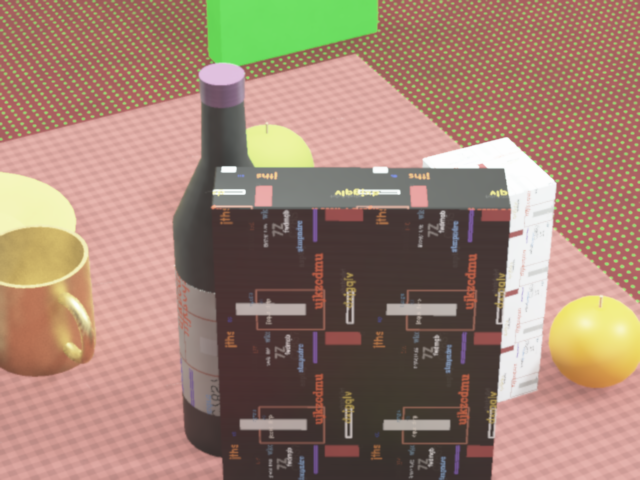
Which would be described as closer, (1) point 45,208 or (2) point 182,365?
(2) point 182,365

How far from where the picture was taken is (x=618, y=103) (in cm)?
324.2

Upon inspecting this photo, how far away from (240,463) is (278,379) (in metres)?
0.079

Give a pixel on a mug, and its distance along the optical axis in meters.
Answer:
[46, 311], 1.324 meters

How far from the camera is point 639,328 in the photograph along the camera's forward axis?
4.346ft

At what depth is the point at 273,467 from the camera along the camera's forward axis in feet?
3.942

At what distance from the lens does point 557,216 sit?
2927 mm

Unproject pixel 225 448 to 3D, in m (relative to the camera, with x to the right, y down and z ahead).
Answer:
(-0.065, 0.143, 1.192)

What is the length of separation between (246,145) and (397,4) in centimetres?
246.0

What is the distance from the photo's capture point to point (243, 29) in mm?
3318

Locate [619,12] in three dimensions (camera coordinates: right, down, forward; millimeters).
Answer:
(613, -465, 3551)

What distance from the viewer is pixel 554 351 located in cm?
132.9

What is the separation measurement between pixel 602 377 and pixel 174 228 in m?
0.354

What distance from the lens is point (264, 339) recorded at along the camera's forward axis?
3.736ft

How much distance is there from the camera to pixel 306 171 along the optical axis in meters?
1.116

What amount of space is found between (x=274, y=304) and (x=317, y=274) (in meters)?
0.037

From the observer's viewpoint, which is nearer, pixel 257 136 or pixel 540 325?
pixel 540 325

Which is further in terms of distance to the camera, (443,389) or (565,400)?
(565,400)
